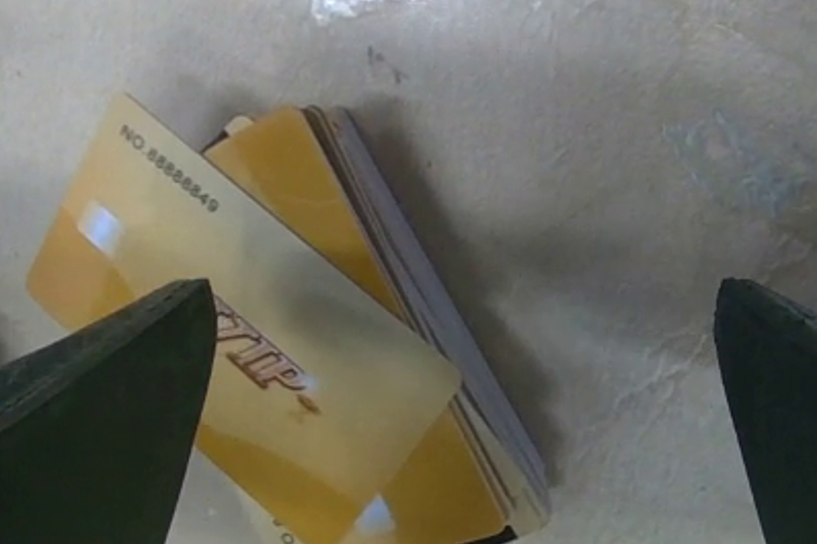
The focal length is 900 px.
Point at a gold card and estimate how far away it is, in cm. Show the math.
Position in the image: (331, 384)
Opposite edges: (67, 195), (398, 471)
Apparent span = √((398 − 67)² + (471 − 195)²) = 431 px
Actual span ≈ 8.5 cm
Depth = focal length × actual span / apparent span = 900 × 8.5 / 431 = 17.7 cm
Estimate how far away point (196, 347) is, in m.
0.14
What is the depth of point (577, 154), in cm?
16.4
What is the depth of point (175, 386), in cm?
12.8
